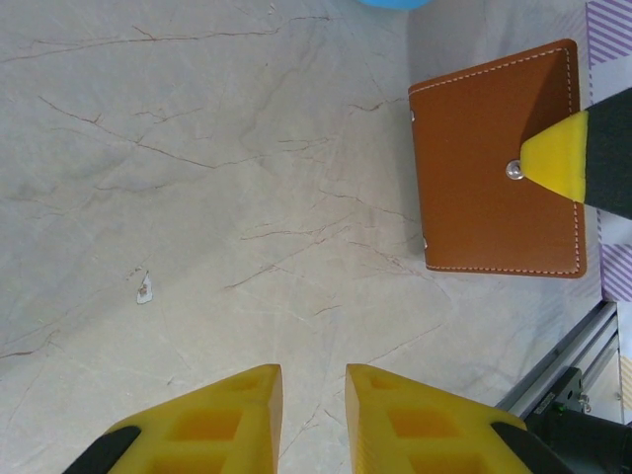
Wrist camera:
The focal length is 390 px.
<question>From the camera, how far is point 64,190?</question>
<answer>123 millimetres</answer>
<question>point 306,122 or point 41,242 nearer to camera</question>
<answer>point 41,242</answer>
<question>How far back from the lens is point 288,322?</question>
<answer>182 millimetres</answer>
